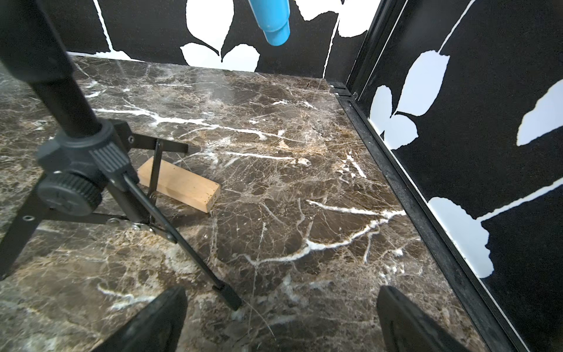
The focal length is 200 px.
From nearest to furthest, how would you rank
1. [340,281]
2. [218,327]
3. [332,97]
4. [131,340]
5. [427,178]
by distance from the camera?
[131,340], [218,327], [340,281], [427,178], [332,97]

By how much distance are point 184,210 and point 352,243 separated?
16.5cm

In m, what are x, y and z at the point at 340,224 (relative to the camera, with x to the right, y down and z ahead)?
(0.065, 0.043, 0.206)

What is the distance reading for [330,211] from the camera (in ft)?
0.70

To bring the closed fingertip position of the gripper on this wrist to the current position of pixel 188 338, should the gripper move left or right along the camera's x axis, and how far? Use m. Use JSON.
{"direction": "left", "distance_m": 0.061}

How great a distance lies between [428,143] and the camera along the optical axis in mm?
311

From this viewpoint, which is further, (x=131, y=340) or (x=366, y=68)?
(x=366, y=68)

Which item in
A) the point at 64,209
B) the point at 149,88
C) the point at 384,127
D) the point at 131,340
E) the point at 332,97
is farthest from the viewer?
the point at 384,127

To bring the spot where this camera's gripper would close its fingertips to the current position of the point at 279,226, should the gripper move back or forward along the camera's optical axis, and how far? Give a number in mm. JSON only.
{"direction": "forward", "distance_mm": 97}

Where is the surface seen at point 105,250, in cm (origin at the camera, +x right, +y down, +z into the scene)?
(-13.6, 5.1, 15.4)

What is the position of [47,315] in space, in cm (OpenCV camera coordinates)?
(-14.9, 8.1, 12.6)

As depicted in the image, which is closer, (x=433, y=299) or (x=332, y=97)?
(x=433, y=299)

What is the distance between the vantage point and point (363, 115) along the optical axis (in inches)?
15.23

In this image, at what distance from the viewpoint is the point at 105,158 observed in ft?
0.32

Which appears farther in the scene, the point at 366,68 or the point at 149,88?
the point at 366,68

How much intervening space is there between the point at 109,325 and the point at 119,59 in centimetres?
36.5

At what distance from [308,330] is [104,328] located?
138 millimetres

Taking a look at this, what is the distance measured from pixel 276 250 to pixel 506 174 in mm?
273

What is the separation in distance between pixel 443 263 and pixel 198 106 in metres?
0.35

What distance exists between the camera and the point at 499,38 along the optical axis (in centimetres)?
22.7

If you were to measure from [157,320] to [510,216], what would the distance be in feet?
1.12

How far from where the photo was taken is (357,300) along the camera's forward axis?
0.16 m

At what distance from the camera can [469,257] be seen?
0.26 m

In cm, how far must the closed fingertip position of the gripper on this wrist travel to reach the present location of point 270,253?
8.1

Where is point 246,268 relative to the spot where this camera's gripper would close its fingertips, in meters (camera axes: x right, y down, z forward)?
(-0.027, 0.017, 0.069)

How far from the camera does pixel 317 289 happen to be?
6.46 inches

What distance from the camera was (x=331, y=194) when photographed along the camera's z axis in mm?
228
